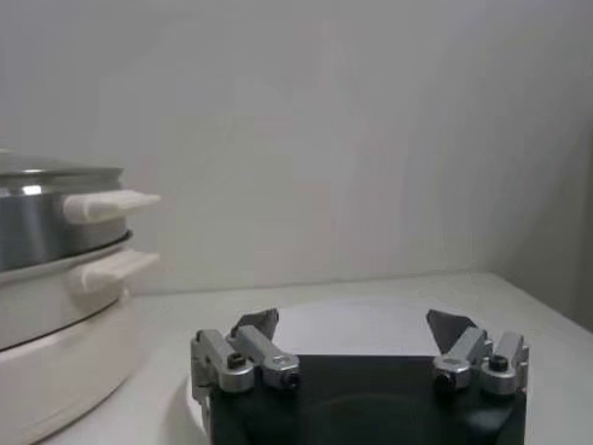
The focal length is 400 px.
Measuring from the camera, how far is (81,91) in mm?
697

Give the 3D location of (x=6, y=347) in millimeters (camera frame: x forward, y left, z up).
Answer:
(321, 220, -96)

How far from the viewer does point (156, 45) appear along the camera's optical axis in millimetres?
686

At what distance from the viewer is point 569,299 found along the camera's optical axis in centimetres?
75.9

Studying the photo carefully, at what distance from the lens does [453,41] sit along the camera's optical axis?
0.676m

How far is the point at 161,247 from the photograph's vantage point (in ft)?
2.410

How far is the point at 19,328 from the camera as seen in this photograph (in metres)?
0.327

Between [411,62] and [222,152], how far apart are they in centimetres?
36.6

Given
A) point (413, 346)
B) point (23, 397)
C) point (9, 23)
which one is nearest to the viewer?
point (23, 397)

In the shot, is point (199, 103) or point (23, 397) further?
point (199, 103)

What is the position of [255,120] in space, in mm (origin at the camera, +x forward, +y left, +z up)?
(705, 69, 177)

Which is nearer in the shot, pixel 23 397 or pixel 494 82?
pixel 23 397

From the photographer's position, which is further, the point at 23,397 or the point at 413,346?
the point at 413,346

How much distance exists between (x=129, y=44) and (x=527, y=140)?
28.28 inches

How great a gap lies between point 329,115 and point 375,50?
13.6 centimetres

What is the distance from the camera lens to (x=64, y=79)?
27.30 inches

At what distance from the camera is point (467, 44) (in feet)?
2.220

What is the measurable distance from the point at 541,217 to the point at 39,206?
0.788 metres

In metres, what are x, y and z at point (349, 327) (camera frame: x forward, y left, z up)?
(0.481, -0.066, -0.128)

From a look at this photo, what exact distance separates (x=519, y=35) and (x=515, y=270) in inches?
17.09

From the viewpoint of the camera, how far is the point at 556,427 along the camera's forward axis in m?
0.305

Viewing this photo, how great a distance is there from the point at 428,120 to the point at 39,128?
2.182 ft

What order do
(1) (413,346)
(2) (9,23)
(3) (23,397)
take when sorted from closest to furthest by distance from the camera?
(3) (23,397) < (1) (413,346) < (2) (9,23)
